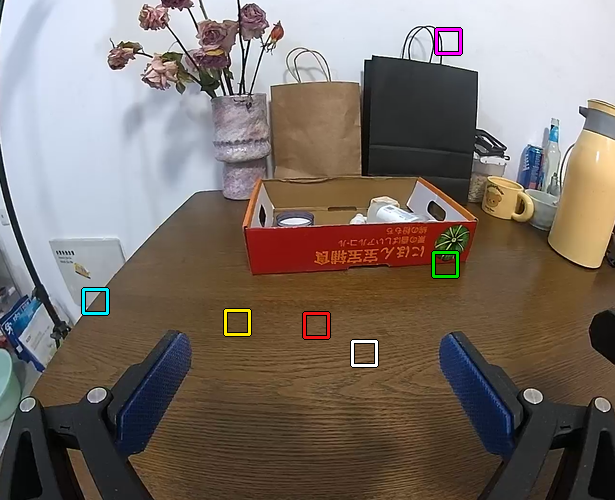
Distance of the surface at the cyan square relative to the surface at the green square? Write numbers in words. Twenty inches.
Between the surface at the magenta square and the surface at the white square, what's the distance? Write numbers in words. Twenty-nine inches.
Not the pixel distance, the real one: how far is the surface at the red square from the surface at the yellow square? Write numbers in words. Three inches.
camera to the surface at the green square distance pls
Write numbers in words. Sixteen inches.
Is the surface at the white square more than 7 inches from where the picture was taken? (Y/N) Y.
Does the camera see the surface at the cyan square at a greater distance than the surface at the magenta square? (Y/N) N.
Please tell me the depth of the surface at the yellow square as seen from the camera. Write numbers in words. Twelve inches.
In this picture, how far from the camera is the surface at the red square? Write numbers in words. Twelve inches.
